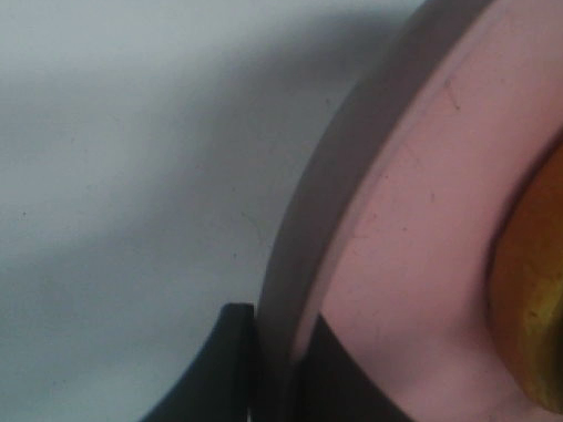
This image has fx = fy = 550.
- the plate at 410,233 depth value: 11.6 cm
- the surface at 299,104 camera depth: 24.9 cm
- the surface at 406,4 vs the surface at 91,290 farther: the surface at 406,4
- viewer distance to the surface at 287,372: 9.1 cm
- farther one between the surface at 234,238 and the surface at 111,193: the surface at 234,238
- the surface at 305,321 z-depth: 8.6 cm
- true distance the plate at 410,233 to the surface at 299,104: 14.5 cm
